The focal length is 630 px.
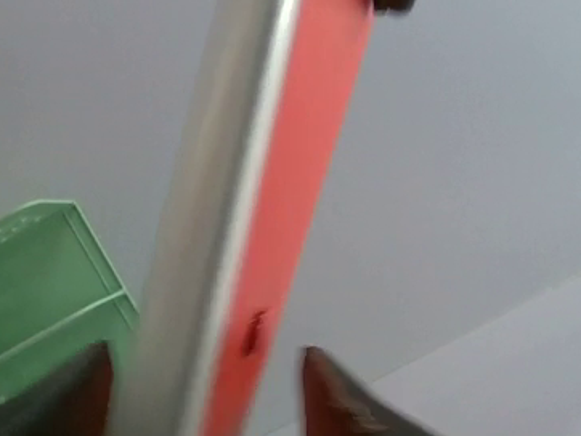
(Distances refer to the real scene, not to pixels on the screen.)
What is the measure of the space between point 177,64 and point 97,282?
20.0cm

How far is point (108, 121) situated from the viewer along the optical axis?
549 mm

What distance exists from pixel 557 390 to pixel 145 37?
0.481 meters

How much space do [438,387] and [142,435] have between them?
61.5 centimetres

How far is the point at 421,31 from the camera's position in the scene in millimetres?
579

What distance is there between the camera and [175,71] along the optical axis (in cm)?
54.8

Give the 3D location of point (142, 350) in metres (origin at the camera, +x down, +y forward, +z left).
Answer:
(0.017, 0.080, 0.019)

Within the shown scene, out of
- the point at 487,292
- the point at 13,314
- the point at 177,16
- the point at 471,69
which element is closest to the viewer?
the point at 13,314

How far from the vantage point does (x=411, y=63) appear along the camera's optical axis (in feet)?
1.924

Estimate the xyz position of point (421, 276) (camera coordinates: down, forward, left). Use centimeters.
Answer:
(6.2, 66.8, -13.5)

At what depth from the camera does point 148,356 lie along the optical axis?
7.9cm

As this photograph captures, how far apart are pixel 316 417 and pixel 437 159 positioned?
53.3 centimetres

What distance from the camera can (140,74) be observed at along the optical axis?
1.779ft

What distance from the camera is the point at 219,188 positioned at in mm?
76

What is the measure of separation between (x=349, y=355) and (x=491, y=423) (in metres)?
0.164

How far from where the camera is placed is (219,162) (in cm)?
7.7

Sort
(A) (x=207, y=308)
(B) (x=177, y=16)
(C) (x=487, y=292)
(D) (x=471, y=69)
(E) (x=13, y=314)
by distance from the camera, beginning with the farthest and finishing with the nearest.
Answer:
(C) (x=487, y=292), (D) (x=471, y=69), (B) (x=177, y=16), (E) (x=13, y=314), (A) (x=207, y=308)

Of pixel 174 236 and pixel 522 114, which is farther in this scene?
pixel 522 114

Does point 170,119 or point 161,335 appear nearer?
point 161,335

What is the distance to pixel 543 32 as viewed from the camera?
0.598 meters

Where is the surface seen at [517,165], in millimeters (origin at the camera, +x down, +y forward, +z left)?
(-49, 642, -219)

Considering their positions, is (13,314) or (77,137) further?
(77,137)

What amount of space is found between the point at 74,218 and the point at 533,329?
1.532ft
